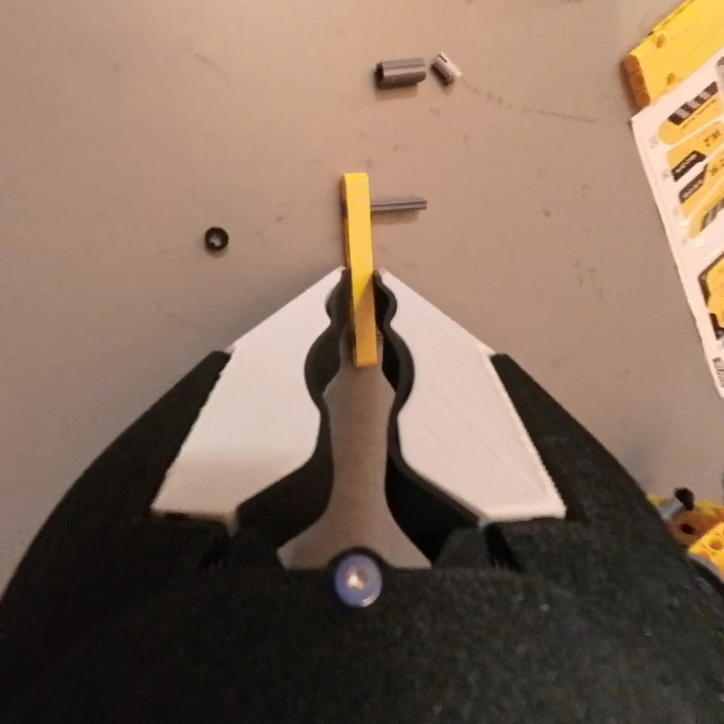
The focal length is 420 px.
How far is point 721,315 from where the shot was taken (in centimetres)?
23.6

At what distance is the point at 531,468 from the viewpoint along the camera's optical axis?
0.237 ft

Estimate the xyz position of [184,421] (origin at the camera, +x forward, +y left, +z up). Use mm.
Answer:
(81, 33, -11)

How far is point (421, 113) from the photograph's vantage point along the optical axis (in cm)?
14.2

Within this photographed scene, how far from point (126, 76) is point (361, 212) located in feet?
0.259

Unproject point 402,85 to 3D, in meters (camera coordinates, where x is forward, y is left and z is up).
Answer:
(0.135, -0.014, 0.097)

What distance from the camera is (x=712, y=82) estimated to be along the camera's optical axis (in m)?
0.177

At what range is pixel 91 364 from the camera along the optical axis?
0.453 feet

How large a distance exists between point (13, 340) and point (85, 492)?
9.0 centimetres

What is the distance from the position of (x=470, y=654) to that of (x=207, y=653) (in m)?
0.029

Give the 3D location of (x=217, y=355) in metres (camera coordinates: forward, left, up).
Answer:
(0.095, 0.033, 0.002)

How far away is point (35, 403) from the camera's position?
0.449 ft

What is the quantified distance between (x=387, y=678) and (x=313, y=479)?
3.0cm

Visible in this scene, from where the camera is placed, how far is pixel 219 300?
0.472ft

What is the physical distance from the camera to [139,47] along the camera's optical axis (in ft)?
0.361

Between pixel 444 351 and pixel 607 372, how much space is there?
16.8 cm

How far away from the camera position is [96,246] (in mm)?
126

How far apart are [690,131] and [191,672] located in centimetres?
25.9
